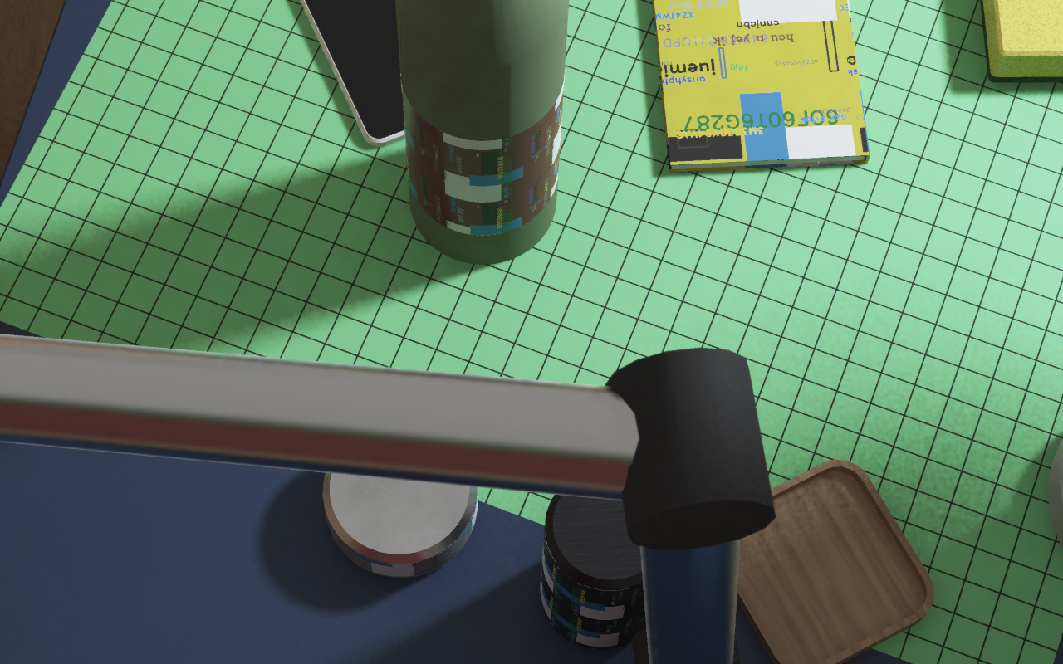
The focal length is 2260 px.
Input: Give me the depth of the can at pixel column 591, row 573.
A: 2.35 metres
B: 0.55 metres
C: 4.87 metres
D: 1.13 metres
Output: D
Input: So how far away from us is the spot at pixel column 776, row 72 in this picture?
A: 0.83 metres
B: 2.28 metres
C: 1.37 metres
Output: C
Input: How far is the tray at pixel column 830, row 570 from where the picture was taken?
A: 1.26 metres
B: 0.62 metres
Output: A
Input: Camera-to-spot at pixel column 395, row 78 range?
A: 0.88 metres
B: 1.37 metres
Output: B
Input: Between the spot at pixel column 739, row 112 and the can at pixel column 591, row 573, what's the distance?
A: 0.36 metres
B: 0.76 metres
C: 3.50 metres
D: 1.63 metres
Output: A
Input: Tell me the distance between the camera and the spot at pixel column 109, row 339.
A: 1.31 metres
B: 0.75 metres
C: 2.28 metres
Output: A
